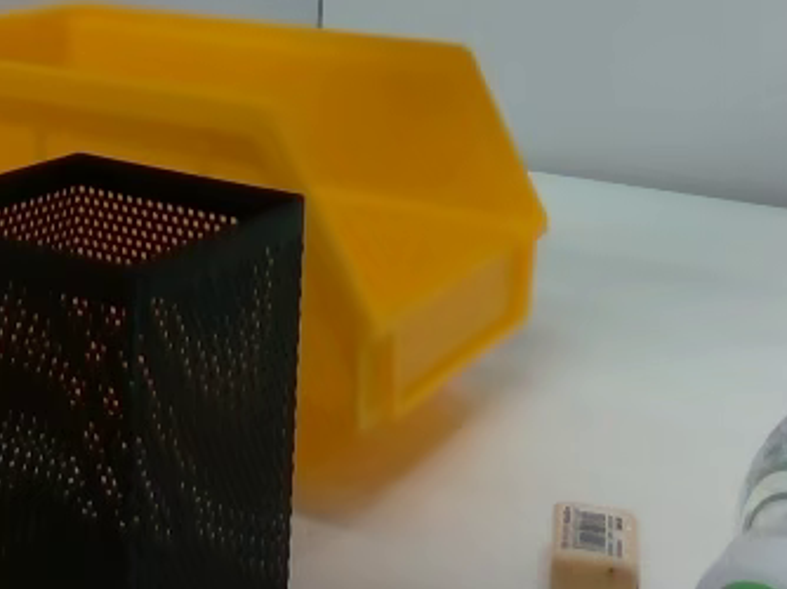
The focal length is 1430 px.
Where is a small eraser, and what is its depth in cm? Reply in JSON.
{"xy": [597, 543], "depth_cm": 38.6}
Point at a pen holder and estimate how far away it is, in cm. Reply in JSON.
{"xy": [93, 314], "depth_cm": 29.2}
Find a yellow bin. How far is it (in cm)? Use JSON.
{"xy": [371, 126], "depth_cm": 53.5}
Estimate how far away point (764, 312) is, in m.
0.617
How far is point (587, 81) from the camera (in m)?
0.855
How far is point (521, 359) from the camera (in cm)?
55.5
